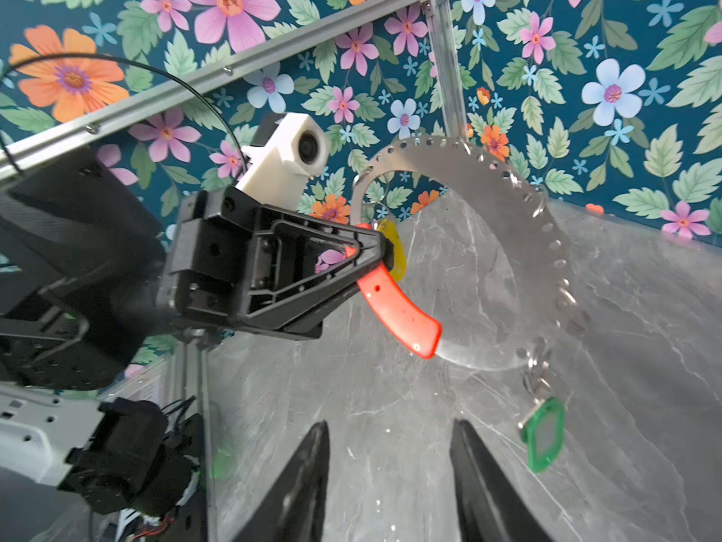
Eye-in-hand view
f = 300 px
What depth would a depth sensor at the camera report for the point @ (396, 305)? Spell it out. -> fifteen centimetres
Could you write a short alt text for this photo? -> A black robot arm holds a curved metal piece with an orange-red part and a dangling green tag above a grey marbled surface, with floral wallpaper behind.
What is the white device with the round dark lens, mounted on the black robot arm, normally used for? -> It looks like a camera, which is normally used to capture images of what the robot is working on.
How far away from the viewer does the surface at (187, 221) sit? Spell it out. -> seventeen centimetres
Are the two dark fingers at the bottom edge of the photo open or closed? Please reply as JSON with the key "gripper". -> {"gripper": "open"}
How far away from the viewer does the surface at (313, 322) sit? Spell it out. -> nineteen centimetres
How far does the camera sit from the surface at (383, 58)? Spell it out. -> sixty-three centimetres
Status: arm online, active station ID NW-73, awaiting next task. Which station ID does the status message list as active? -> The active station ID is NW-73.
